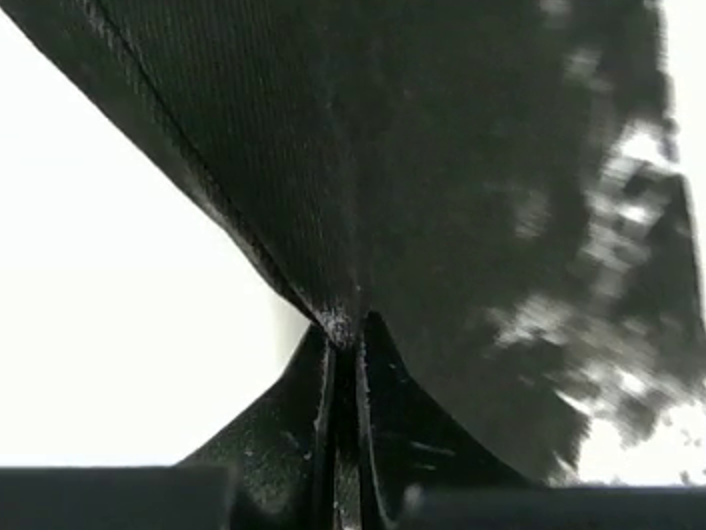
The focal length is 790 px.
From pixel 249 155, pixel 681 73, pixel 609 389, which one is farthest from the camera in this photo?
pixel 609 389

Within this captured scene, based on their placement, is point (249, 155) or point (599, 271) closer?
point (249, 155)

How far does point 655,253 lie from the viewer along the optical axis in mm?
219

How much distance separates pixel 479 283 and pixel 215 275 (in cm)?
6.8

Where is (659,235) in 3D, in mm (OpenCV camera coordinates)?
(85, -8, 217)

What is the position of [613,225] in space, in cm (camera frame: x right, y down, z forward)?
(7.0, -1.1, 20.9)

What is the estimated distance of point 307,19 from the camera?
157mm

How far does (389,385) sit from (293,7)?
0.085 metres

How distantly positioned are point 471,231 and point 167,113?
3.14 inches

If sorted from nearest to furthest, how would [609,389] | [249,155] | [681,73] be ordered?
[249,155] < [681,73] < [609,389]

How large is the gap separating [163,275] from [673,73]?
0.136 metres

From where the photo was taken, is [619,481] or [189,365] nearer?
[189,365]

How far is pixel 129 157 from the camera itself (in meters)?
0.158

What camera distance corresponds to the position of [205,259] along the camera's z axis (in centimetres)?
17.2

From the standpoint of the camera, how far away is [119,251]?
16.5cm

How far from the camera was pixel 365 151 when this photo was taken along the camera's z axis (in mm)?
175

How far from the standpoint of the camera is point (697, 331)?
9.32 inches

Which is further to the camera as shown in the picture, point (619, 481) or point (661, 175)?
point (619, 481)

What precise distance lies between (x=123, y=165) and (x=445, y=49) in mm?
74

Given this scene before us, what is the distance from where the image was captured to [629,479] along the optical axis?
9.89 inches

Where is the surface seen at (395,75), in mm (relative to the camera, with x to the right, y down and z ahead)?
(9, -42, 171)

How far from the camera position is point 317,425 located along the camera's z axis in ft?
0.304

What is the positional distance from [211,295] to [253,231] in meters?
0.019
